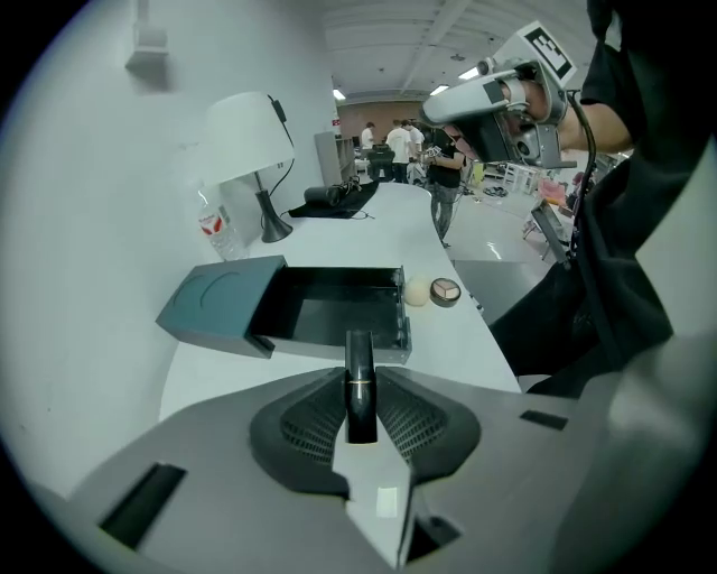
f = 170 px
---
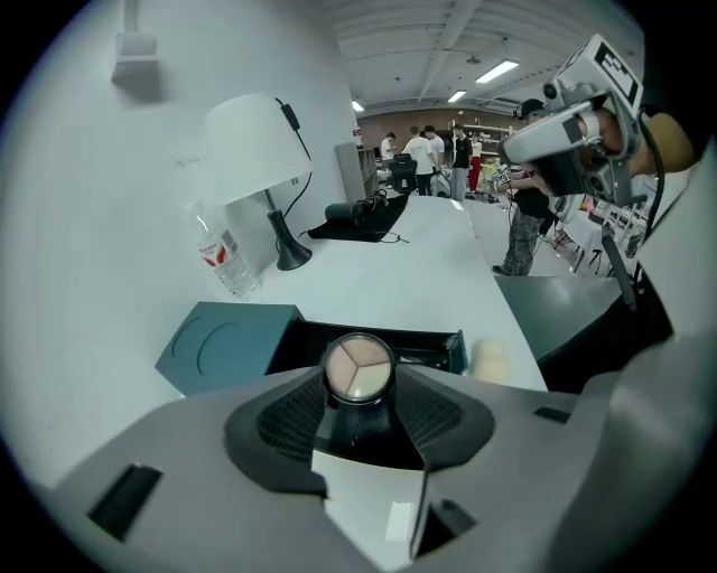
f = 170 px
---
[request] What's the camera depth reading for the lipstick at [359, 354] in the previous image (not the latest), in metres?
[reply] 0.121
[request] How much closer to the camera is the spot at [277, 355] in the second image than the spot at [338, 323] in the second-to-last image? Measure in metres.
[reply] 0.081
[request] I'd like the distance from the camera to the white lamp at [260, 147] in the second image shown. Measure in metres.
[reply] 0.195
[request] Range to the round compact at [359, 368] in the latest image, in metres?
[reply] 0.101
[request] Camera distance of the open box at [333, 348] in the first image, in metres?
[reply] 0.182
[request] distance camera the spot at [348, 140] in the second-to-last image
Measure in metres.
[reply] 1.282
